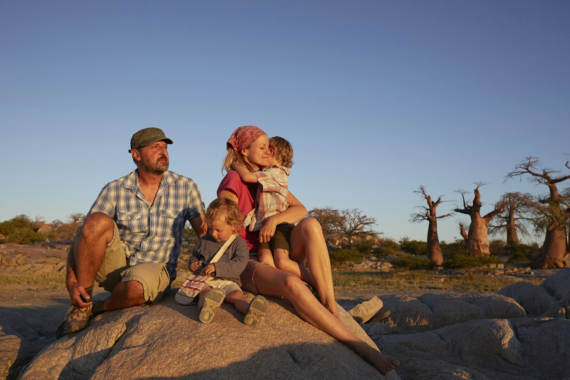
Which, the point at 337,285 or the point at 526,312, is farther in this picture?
the point at 337,285

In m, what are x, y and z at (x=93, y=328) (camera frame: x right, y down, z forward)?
(-1.55, 1.12, 3.82)

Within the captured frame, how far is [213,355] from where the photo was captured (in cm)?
316

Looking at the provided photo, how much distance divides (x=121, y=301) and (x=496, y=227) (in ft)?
79.8

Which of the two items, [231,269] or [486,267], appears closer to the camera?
[231,269]

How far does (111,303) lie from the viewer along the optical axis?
13.7 ft

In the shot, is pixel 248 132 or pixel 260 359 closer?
pixel 260 359

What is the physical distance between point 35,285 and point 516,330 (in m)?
13.7

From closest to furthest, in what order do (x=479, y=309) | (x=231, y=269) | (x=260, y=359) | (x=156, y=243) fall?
1. (x=260, y=359)
2. (x=231, y=269)
3. (x=156, y=243)
4. (x=479, y=309)

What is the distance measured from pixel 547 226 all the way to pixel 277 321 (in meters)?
22.2

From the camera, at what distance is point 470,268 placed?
21867mm

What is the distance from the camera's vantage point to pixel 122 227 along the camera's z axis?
14.9 ft

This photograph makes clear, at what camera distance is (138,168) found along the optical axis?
466 centimetres

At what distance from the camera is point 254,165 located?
14.5 ft

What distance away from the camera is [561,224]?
21797 millimetres

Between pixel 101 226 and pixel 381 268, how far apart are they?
2151 centimetres

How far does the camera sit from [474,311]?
727 cm

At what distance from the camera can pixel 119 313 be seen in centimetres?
405

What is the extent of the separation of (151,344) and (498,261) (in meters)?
23.0

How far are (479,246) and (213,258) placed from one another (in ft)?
75.3

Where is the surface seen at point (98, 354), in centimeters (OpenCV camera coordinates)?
(-143, 126, 359)

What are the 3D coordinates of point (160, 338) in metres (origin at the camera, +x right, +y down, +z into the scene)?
(-0.90, 1.08, 3.42)

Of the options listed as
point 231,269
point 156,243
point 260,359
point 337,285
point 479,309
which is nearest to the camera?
point 260,359
